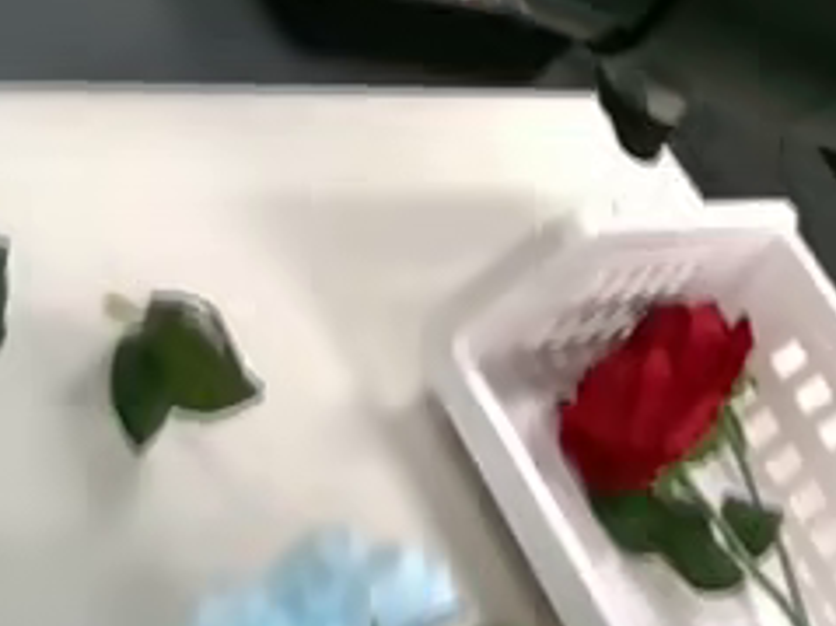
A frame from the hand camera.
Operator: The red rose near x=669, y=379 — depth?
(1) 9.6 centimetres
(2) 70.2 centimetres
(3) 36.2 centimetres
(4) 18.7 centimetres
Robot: (2) 70.2 centimetres
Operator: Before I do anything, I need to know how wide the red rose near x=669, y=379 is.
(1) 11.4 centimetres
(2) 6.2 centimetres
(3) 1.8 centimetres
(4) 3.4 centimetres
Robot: (2) 6.2 centimetres
